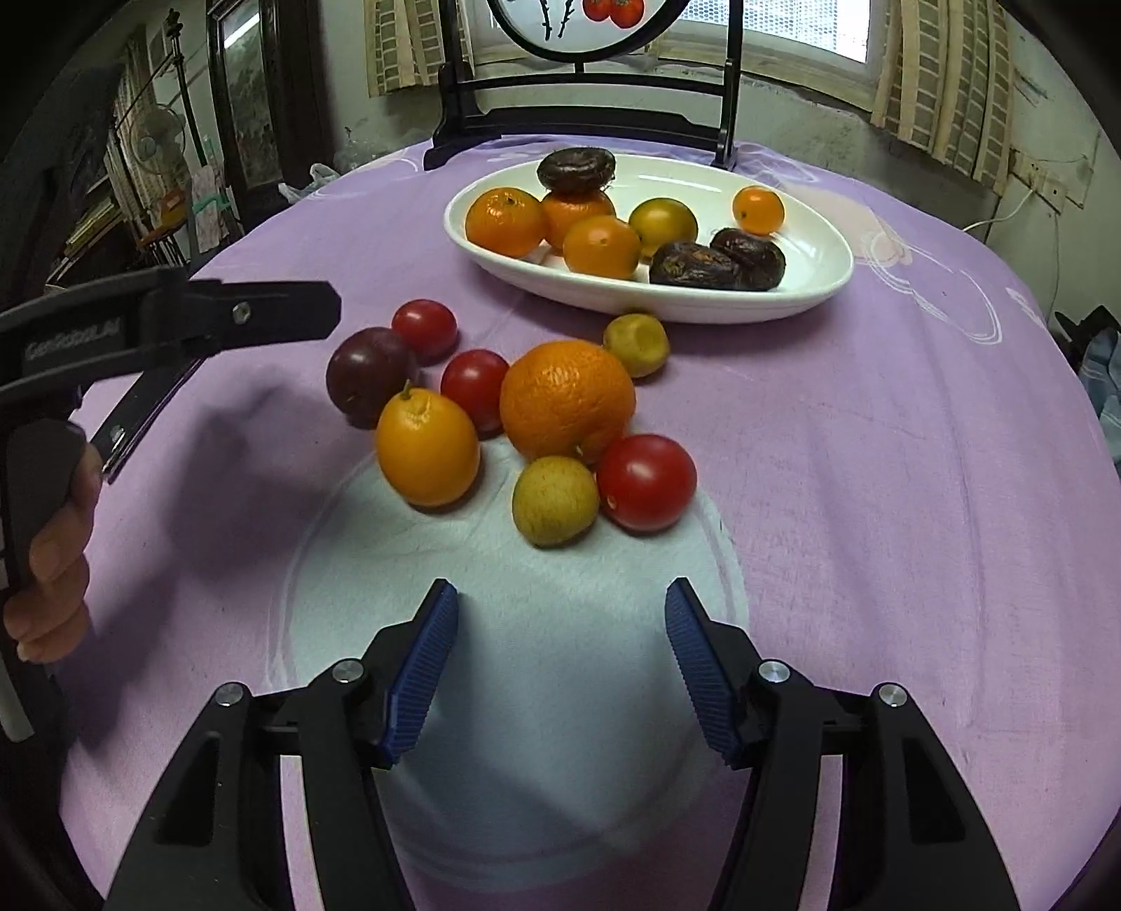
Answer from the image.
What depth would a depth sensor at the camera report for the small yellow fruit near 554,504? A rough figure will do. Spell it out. five inches
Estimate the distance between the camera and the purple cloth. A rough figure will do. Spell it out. six inches
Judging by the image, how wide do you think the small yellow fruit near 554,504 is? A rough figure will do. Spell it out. one inch
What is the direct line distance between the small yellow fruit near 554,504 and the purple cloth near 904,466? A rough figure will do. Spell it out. six inches
